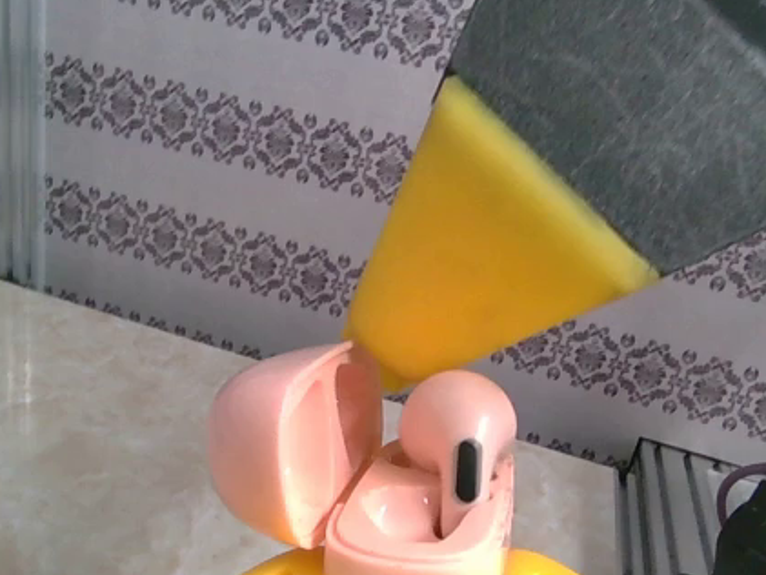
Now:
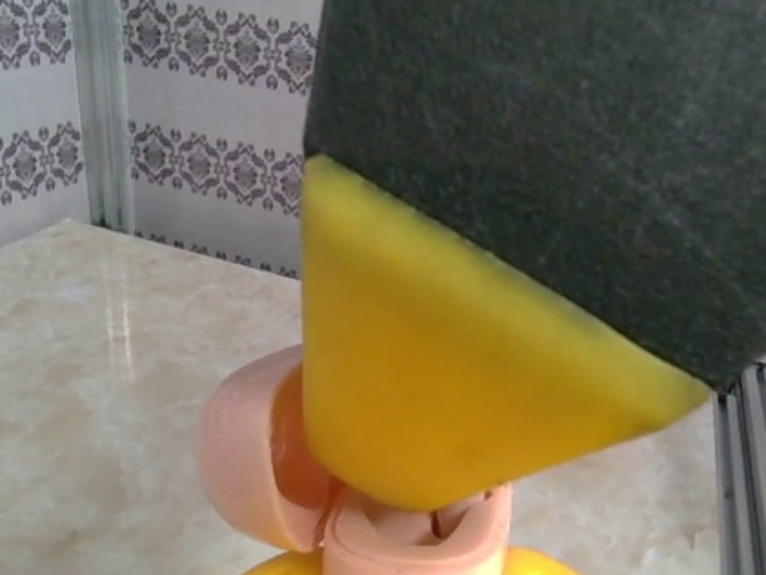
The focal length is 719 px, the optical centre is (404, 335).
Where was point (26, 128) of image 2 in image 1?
out of view
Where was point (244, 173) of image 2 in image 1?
[164, 236]
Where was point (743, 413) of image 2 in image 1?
[641, 493]
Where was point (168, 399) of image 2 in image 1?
[73, 473]
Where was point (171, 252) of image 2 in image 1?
[83, 311]
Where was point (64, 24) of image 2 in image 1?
out of view
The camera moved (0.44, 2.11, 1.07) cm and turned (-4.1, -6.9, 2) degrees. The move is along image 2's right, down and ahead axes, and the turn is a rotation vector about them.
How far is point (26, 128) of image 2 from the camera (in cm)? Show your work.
Same point in image 1: out of view, so can't triangulate
Depth ≈ 74.1 cm
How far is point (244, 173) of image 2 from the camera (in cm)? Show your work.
Same point in image 1: (164, 236)
Lens distortion: small
With the camera's turn undone = (164, 236) rotated by (4.1, 6.9, -2) degrees = (251, 194)
Shift in y = 194 - 173 = 21 px
Pixels from centre = 194 - 335 = -141 px
Depth = (focal length · move down - pixels from centre · move ahead) / shift = (719 · 2.11 - (-141) · 1.07) / 21 = (1517.09 - (-150.87)) / 21 = 1667.96 / 21 = 79.4 cm
